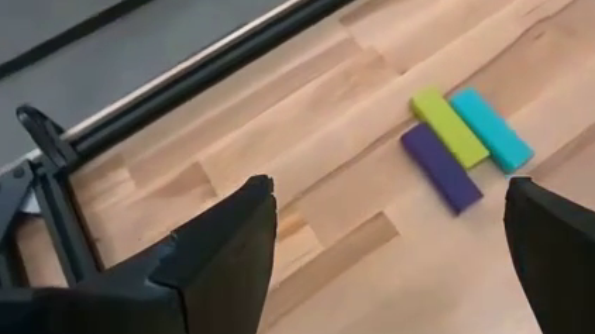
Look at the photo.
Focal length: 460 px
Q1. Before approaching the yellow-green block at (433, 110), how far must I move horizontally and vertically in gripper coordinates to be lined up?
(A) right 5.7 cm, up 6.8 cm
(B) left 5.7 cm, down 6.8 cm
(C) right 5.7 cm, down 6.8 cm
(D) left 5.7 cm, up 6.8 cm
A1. C

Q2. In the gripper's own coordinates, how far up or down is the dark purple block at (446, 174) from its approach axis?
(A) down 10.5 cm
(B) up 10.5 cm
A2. A

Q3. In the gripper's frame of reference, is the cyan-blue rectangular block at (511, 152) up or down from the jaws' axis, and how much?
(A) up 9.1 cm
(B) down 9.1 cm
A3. B

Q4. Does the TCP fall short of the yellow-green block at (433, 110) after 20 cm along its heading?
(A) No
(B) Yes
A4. B

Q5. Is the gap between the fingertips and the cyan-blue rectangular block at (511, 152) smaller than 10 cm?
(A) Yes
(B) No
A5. B

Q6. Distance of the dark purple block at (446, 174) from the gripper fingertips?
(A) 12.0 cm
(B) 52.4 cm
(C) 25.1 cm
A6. C

